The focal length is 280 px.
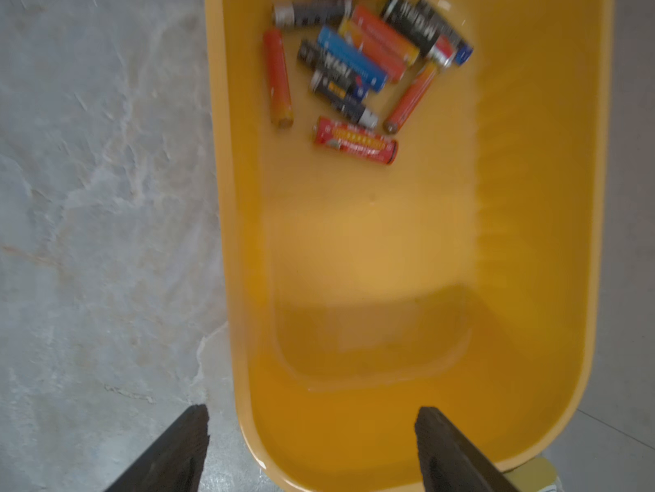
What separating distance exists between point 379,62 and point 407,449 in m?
0.20

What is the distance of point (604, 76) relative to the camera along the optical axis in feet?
0.44

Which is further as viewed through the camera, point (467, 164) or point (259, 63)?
point (467, 164)

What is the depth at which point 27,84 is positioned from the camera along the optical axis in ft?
0.44

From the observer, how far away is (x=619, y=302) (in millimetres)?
217

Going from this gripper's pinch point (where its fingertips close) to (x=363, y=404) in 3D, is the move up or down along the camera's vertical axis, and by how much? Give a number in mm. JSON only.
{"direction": "down", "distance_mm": 34}

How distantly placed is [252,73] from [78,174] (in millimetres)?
107

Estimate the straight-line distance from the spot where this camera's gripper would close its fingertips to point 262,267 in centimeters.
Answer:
9.0

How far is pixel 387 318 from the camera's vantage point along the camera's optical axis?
0.19 meters

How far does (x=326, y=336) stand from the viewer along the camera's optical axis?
175mm

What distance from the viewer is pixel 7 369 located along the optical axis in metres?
0.13

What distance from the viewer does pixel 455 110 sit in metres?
0.20

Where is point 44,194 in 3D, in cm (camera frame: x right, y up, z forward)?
(-14.8, 2.5, 13.6)

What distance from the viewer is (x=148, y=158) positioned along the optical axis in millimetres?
148

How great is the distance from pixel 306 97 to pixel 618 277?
253mm

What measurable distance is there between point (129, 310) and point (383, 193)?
0.544 feet

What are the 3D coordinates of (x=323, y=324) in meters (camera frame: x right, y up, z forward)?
(-0.003, -0.047, 0.175)

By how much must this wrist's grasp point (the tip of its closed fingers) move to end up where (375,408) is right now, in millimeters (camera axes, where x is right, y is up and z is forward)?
(33, -35, 69)

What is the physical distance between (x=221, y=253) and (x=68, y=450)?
0.439ft

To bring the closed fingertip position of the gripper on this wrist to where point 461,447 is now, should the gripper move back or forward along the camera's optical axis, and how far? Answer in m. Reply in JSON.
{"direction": "back", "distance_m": 0.019}

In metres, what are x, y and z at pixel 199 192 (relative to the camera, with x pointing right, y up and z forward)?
(-0.074, 0.028, 0.155)

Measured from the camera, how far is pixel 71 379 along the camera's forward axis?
0.462 feet

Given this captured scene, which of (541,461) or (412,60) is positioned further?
(541,461)

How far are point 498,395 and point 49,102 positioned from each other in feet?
0.93

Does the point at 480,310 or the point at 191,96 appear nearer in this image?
the point at 191,96
